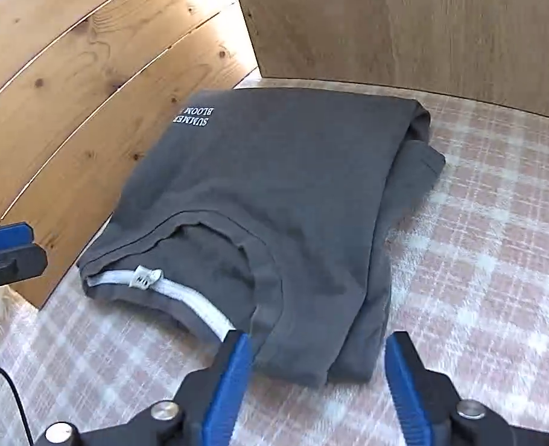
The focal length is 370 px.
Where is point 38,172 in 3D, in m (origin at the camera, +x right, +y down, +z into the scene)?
(-0.244, -0.054, 0.324)

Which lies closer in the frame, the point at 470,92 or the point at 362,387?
the point at 362,387

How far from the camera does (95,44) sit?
1.088 ft

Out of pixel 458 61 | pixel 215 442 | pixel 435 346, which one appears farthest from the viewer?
pixel 458 61

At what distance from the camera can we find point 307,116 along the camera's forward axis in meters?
0.307

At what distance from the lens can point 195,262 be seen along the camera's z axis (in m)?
0.257

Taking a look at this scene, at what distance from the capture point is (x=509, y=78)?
253 millimetres

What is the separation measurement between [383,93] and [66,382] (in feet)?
1.307

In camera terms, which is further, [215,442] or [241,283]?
[241,283]

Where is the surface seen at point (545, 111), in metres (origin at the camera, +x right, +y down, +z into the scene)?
(0.229, -0.101, 0.249)

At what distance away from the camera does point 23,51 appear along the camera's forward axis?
281 mm

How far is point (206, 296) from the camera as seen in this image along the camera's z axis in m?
0.236

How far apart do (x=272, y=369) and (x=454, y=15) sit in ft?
0.975

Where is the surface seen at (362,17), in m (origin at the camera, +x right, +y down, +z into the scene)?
(0.076, -0.192, 0.299)

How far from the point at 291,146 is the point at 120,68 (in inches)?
8.87

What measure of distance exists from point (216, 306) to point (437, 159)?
0.191 m

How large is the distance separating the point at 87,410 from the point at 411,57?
0.414 metres

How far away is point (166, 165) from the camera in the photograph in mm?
335

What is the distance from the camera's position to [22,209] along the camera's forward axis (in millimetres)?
316

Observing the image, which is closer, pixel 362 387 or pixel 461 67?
pixel 362 387

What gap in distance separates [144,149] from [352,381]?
0.334m

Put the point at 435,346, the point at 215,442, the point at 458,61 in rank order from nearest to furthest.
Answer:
1. the point at 215,442
2. the point at 435,346
3. the point at 458,61

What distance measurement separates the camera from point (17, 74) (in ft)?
0.931
